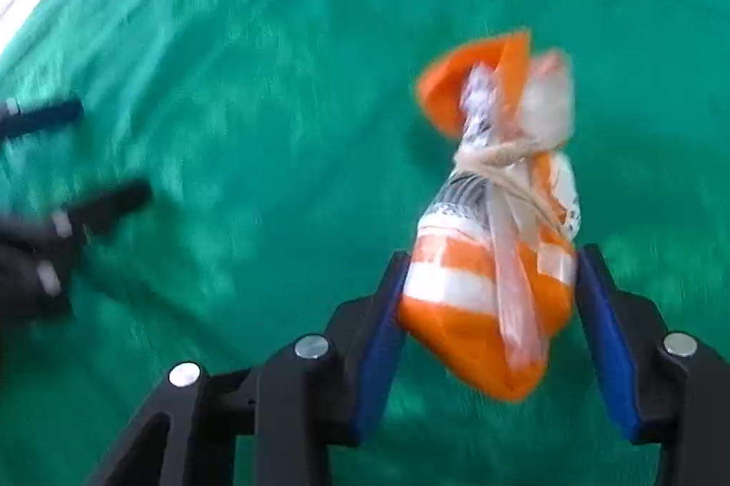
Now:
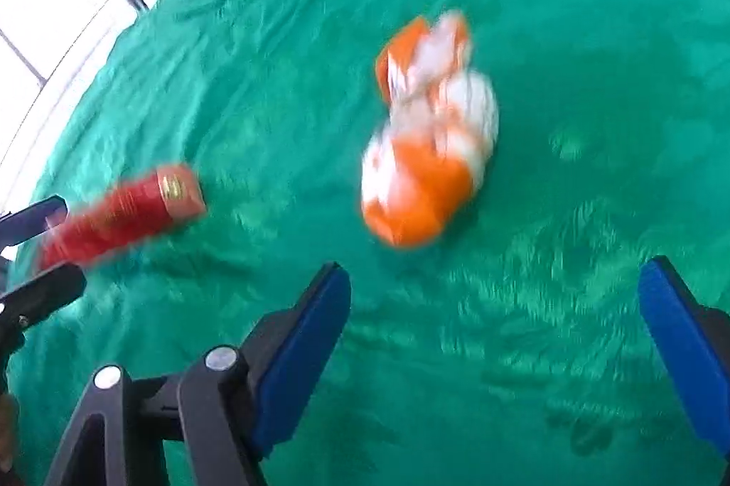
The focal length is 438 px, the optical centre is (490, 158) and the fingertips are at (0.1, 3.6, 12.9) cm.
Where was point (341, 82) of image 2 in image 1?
[344, 85]
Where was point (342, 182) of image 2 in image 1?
[334, 235]
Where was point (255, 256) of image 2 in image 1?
[203, 305]
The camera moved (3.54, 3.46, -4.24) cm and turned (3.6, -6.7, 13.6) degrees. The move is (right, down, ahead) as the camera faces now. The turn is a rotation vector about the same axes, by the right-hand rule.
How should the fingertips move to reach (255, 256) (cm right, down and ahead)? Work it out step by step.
Same point in image 1: (203, 305)
Lens distortion: too large to triangulate
Depth by eye ≈ 16.8 cm
Right of the camera ≈ -10.3 cm
Down from the camera ≈ 4.2 cm
From the fingertips = (right, down, depth) − fingertips = (-10.3, 4.2, 16.8) − (0.1, 3.6, 12.9) = (-10.4, 0.6, 3.9) cm
Would the fingertips close on that exact spot? no
